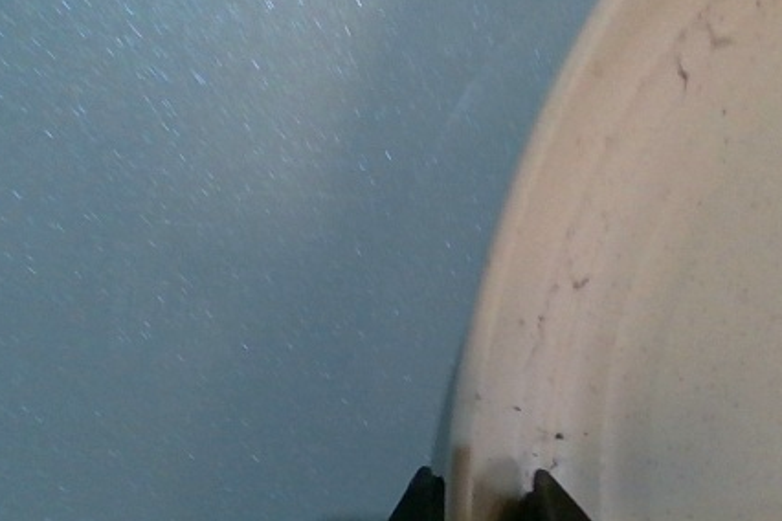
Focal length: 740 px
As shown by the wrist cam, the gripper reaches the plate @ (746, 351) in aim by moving up.
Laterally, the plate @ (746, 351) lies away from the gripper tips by 4.1 centimeters to the right.
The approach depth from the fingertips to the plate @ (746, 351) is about 1.7 centimeters.
